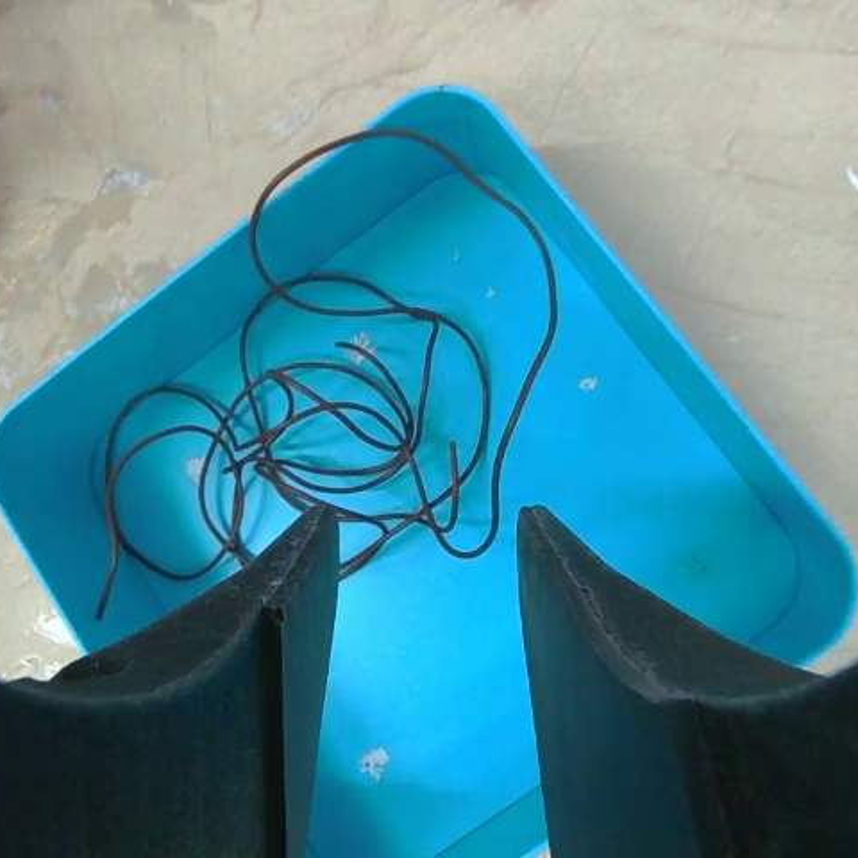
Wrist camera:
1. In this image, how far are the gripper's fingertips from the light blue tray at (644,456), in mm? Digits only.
123
